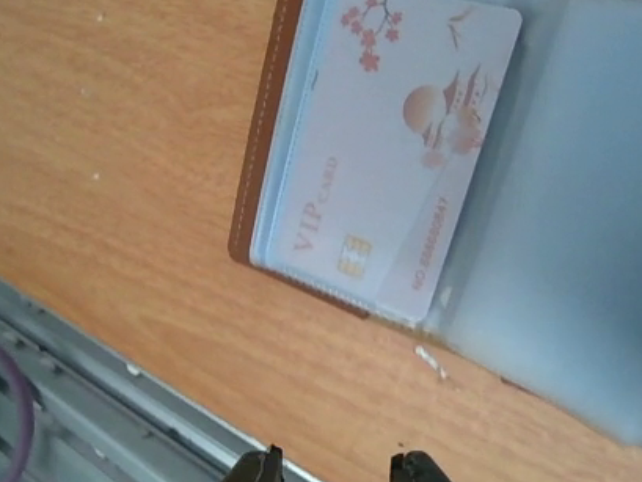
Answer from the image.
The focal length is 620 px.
What's the camera depth reading for point 234,7?
~20.9 cm

What's the camera depth reading for point 479,288?
~16.1 cm

What's the camera depth reading for point 88,391?
~27.7 cm

What's the camera depth reading for point 440,481?
~7.7 cm

What's the camera depth reading for point 165,124?
~22.8 cm

What's the camera depth reading for point 33,230?
~27.3 cm

Checking: how far is point 440,481 from point 33,230?
~24.4 cm

What's the depth of point 581,101 in this frame?
~14.3 cm

